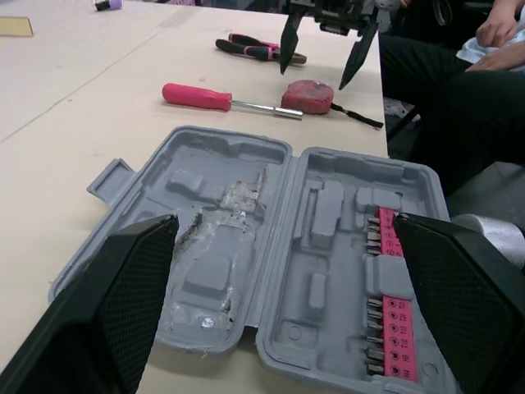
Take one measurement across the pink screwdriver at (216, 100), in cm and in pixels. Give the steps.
True size ≈ 17.1 cm
Edges: (163, 92), (302, 115)
Size in the image = √((302 - 163)² + (115 - 92)²) = 141 px
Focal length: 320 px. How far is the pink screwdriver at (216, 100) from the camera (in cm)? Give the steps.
Distance = focal length · true size / size in the image = 320 · 17.1 / 141 = 38.8 cm
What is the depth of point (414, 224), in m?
0.089
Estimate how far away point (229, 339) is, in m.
0.174
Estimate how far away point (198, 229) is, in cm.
24.3
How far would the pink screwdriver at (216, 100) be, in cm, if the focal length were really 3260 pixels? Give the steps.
Distance = focal length · true size / size in the image = 3260 · 17.1 / 141 = 395.4 cm
